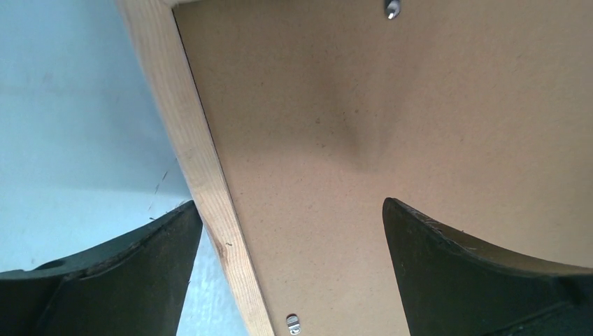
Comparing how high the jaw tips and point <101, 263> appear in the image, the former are higher.
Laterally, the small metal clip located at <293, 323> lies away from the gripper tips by 2 mm to the left.
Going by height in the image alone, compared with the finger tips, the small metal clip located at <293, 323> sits lower.
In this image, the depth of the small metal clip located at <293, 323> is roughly 211 mm.
